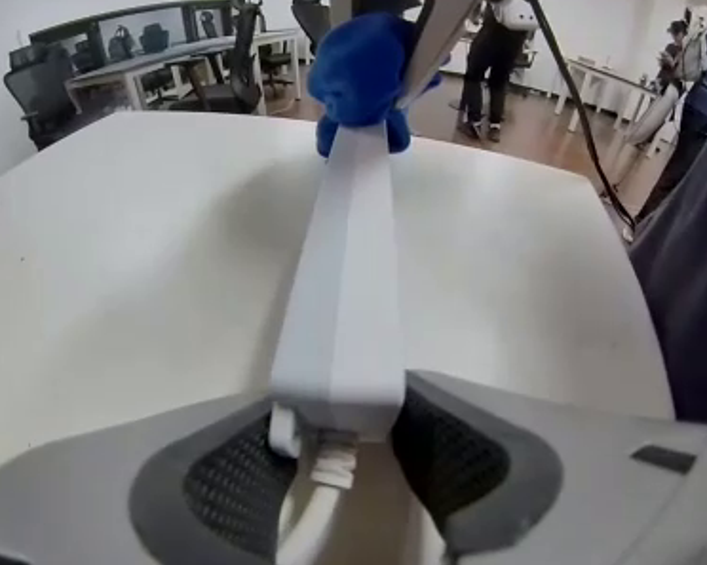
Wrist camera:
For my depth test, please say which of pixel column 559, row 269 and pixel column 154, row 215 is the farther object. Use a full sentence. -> Comparing pixel column 154, row 215 and pixel column 559, row 269, the more distant object is pixel column 154, row 215.
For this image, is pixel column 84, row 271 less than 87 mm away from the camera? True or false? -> false
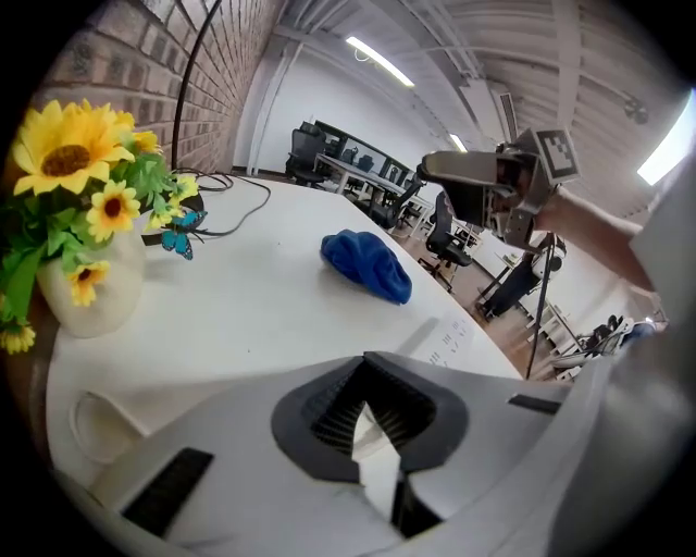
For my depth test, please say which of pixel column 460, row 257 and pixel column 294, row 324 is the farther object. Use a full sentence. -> Comparing pixel column 294, row 324 and pixel column 460, row 257, the more distant object is pixel column 460, row 257.
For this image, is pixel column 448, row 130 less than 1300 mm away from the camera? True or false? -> false
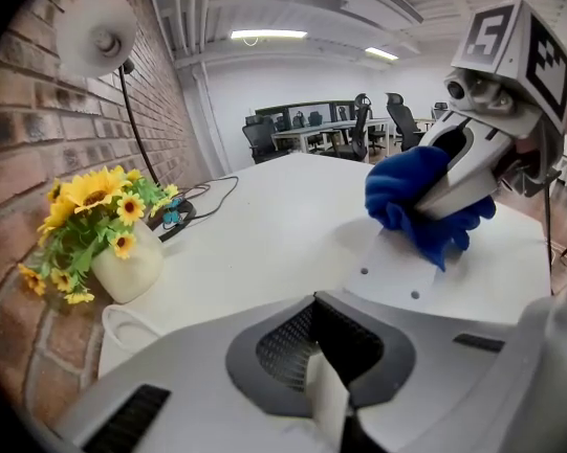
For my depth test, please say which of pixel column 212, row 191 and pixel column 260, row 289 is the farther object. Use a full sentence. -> Comparing pixel column 260, row 289 and pixel column 212, row 191, the more distant object is pixel column 212, row 191.
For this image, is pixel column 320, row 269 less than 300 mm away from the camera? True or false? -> true
